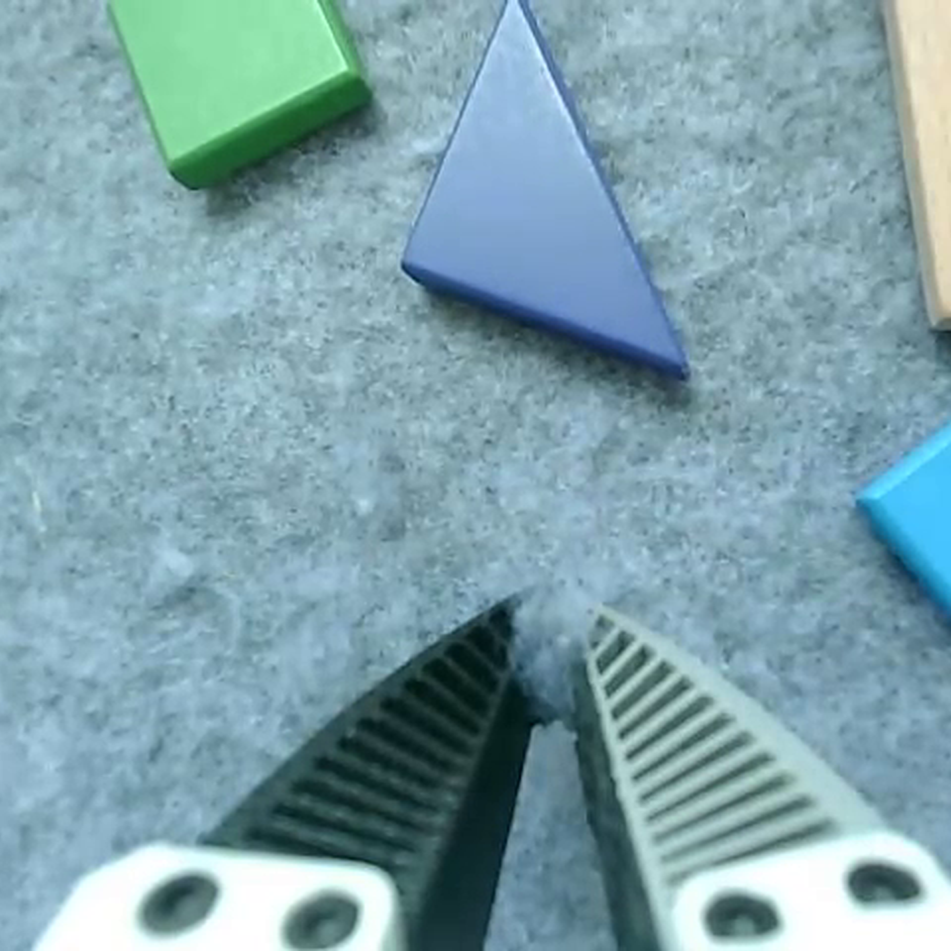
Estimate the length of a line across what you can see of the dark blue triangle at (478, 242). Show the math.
Physical size: about 3.3 cm
Edges: (406, 275), (606, 184)
Apparent size = sqrt((606 - 406)^2 + (275 - 184)^2) = 220 px
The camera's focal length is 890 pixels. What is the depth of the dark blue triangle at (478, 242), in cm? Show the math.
Depth = focal length * physical size / apparent size = 890 * 3.3 / 220 = 13.3 cm
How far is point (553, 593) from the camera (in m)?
0.134
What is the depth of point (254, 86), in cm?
14.1
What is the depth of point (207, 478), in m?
0.146
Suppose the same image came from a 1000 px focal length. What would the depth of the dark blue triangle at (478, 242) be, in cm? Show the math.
Depth = focal length * physical size / apparent size = 1000 * 3.3 / 220 = 15.0 cm
